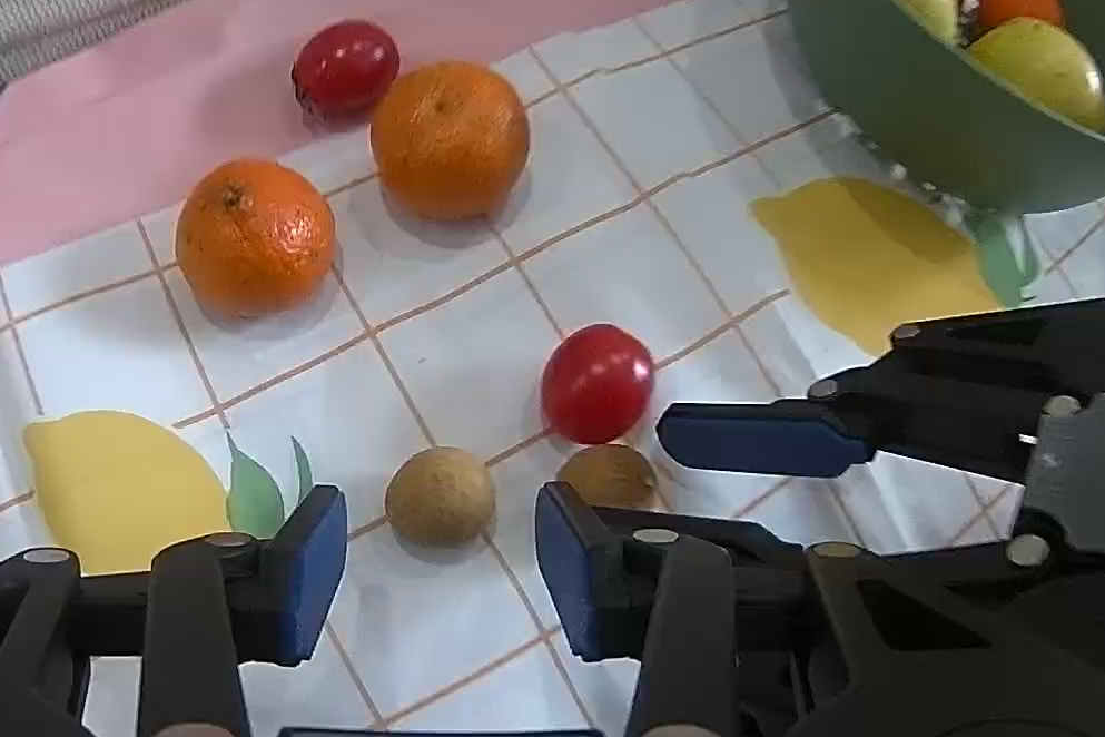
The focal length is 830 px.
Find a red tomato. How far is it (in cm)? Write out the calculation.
Position in the image: (600, 373)
Edges: (569, 439), (624, 330)
Size in the image = sqrt((624 - 569)**2 + (439 - 330)**2) = 122 px
True size ~ 3.2 cm
Depth = focal length * true size / size in the image = 830 * 3.2 / 122 = 21.8 cm
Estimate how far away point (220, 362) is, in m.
0.235
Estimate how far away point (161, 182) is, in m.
0.259
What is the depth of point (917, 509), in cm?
22.1
